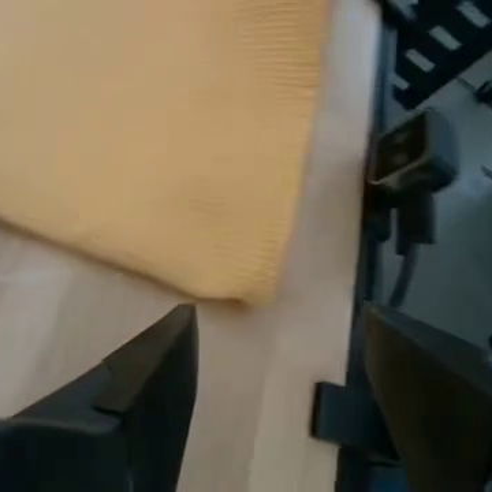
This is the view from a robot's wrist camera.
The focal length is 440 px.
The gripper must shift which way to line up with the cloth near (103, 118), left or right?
left

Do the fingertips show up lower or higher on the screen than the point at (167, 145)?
lower

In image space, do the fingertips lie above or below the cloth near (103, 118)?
below

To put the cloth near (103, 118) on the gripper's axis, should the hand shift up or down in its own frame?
up

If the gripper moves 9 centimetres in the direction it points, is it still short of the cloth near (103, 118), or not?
yes

